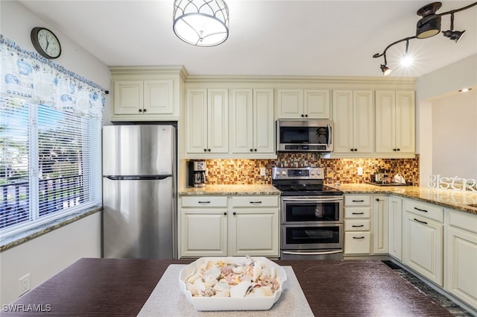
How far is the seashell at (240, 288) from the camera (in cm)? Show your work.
Edges: (230, 288), (249, 288)
Actual size ≈ 6.5 cm
Size in pixels = 249 - 230 = 19 px
Focal length ≈ 210 px
Depth = focal length × actual size / size in pixels = 210 × 6.5 / 19 = 71.8 cm
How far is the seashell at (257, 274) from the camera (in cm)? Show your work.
Edges: (257, 263), (256, 282)
Actual size ≈ 7.2 cm
Size in pixels = √((257 - 256)² + (282 - 263)²) = 19 px
Depth = focal length × actual size / size in pixels = 210 × 7.2 / 19 = 79.6 cm
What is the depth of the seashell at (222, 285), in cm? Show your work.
Edges: (213, 286), (230, 286)
Actual size ≈ 5.8 cm
Size in pixels = 230 - 213 = 17 px
Depth = focal length × actual size / size in pixels = 210 × 5.8 / 17 = 71.6 cm
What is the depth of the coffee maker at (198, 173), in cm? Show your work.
Edges: (196, 159), (196, 187)
Actual size ≈ 37.7 cm
Size in pixels = 187 - 159 = 28 px
Depth = focal length × actual size / size in pixels = 210 × 37.7 / 28 = 282.8 cm
